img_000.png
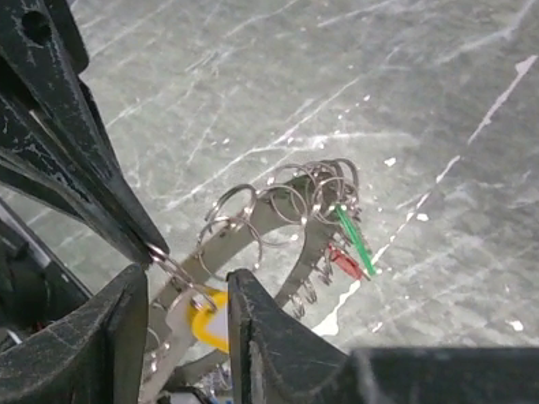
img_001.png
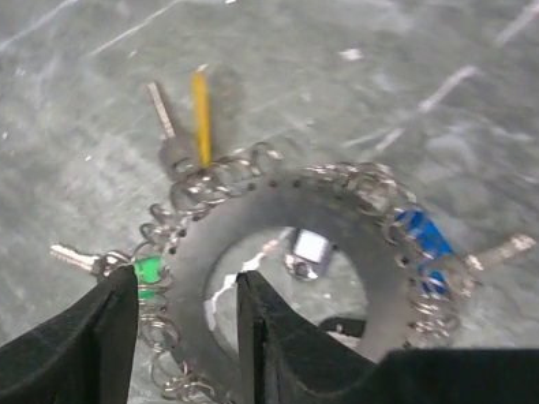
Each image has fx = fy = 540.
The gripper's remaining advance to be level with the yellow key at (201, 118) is fourteen centimetres.
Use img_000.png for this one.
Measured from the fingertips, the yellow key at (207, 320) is four centimetres away.
